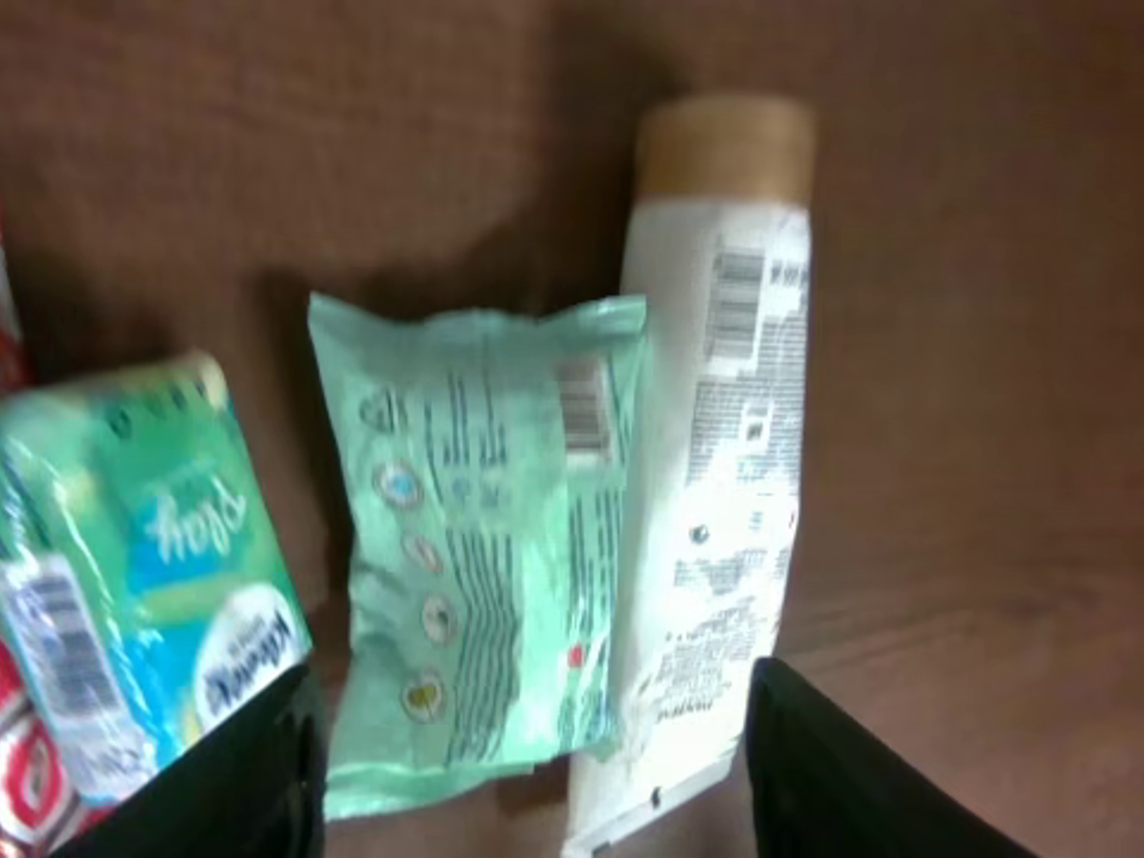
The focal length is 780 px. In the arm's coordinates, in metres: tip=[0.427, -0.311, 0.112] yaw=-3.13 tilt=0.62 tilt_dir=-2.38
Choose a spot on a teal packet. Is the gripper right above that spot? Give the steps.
Teal packet: at (477, 396)
Where the gripper would land: (344, 553)
Error right in the picture ~ 0.027 m
Error up in the picture ~ 0.038 m
Picture right, in the arm's axes = (cos(yaw), sin(yaw)) = (cos(-3.13), sin(-3.13)) = (-1.000, -0.012)
Picture up, in the arm's axes = (-sin(yaw), cos(yaw)) = (0.012, -1.000)
Move = error right * picture right + error up * picture up = 0.027 * (-1.000, -0.012) + 0.038 * (0.012, -1.000) = (-0.027, -0.038) m
New position = tip + move = (0.427, -0.311) + (-0.027, -0.038) = (0.400, -0.349) m
Length of the move = sqrt((-0.027)**2 + (-0.038)**2) = 0.047 m
Lined up (within 0.02 m)? 0.047 >= 0.02, so no
